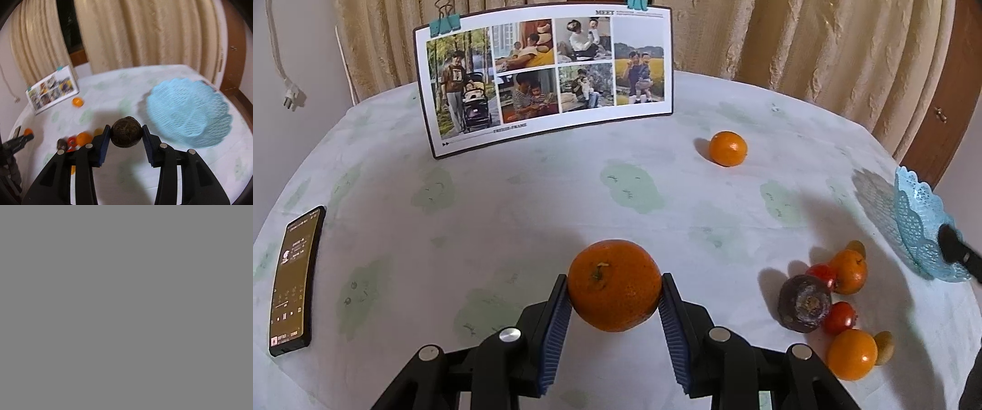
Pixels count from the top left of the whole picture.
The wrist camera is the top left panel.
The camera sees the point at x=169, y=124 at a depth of 20.0cm.
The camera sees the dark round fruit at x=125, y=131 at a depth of 10.4cm.
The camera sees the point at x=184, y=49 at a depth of 56.2cm.
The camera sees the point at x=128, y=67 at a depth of 73.1cm.
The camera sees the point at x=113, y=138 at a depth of 10.7cm.
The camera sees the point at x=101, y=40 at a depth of 55.1cm.
